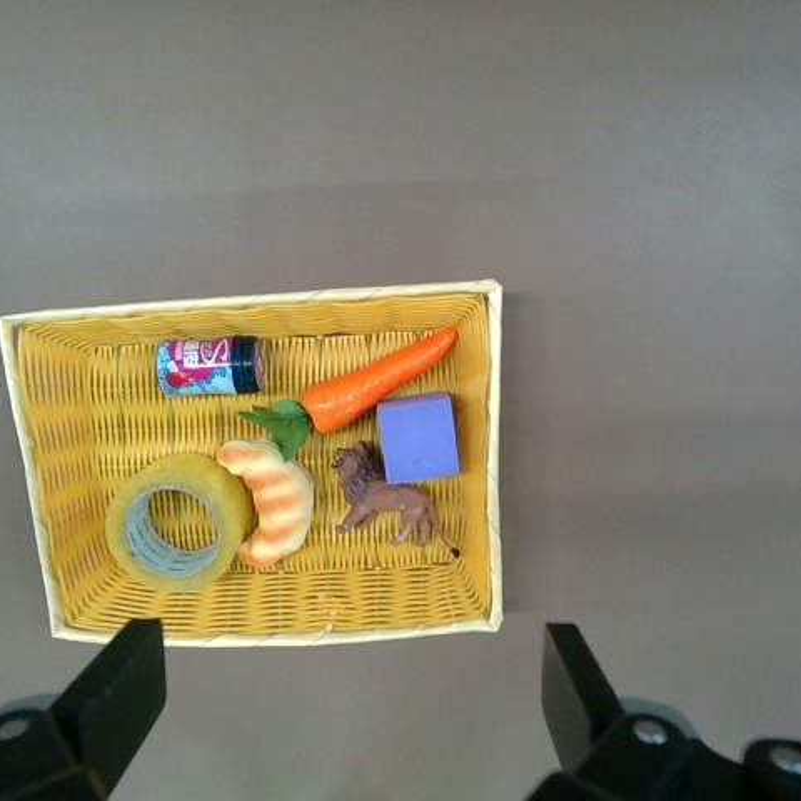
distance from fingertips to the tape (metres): 0.447
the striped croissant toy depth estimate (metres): 0.549
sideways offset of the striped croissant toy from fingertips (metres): left by 0.088
